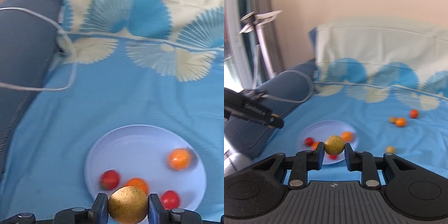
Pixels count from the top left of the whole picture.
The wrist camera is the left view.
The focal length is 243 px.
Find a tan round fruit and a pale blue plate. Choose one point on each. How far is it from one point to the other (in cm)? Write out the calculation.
Tan round fruit: at (127, 207), depth ≈ 13.0 cm
Pale blue plate: at (129, 147), depth ≈ 42.1 cm
Gap in the image plane ≈ 2.4 cm
Depth gap = 42.1 − 13.0 = 29.1 cm
Straight-line distance = √(gap in the image plane² + depth gap²) = √(2.4² + 29.1²) = 29.2 cm
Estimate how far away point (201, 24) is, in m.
0.60
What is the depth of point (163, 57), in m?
0.61
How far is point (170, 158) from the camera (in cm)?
39.8
